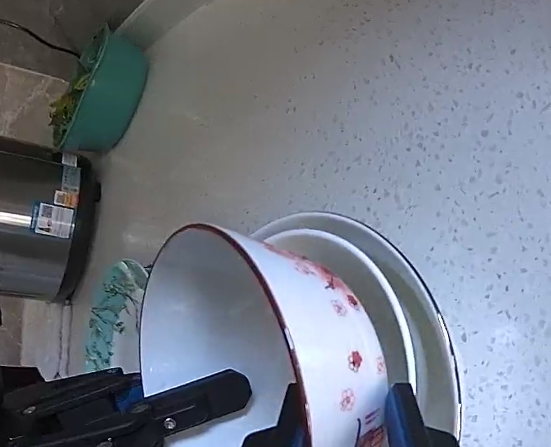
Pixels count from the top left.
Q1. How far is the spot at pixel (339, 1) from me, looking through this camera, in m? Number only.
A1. 0.299

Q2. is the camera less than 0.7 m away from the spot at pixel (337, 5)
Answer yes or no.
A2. yes

